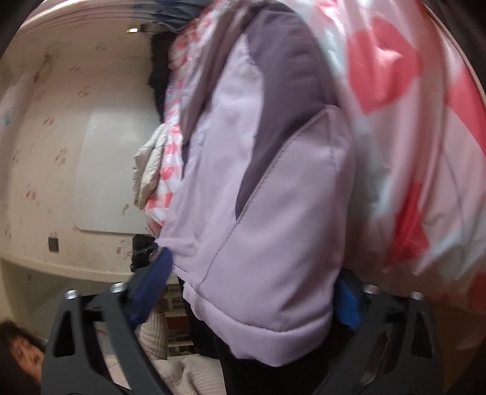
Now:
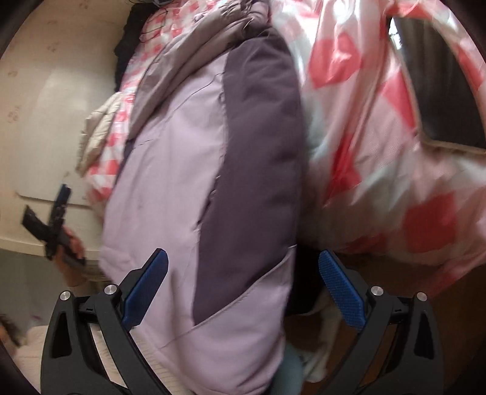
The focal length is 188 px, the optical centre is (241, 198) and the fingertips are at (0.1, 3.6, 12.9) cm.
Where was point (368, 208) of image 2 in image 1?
[433, 276]
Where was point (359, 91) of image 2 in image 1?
[424, 109]
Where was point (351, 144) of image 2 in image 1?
[420, 198]
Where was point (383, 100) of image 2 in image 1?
[456, 118]
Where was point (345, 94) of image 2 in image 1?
[407, 117]
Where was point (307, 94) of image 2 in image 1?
[357, 122]
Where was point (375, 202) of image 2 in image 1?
[443, 271]
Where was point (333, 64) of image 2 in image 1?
[380, 71]
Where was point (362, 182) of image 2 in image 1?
[431, 249]
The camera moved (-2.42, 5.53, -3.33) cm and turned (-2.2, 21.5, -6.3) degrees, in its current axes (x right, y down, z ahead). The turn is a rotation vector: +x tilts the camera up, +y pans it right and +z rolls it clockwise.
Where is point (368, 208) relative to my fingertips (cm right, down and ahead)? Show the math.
Match in image 1: (433, 276)
Lens distortion: too large to triangulate
Depth by eye: about 14.7 cm
Right of the camera: about 11.9 cm
Down from the camera: about 1.0 cm
Offset = (right, down, depth) - fingertips = (11.9, 1.0, 14.7) - (0.1, 3.6, 12.9) = (11.8, -2.6, 1.8) cm
Is that point where the fingertips would close? no
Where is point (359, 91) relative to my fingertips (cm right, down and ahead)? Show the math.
Match in image 1: (424, 109)
Lens distortion: too large to triangulate
Depth by eye: about 12.4 cm
Right of the camera: about 10.6 cm
Down from the camera: about -9.7 cm
Offset = (right, down, depth) - fingertips = (10.6, -9.7, 12.4) - (0.1, 3.6, 12.9) = (10.5, -13.3, -0.5) cm
Is that point where the fingertips would close? no
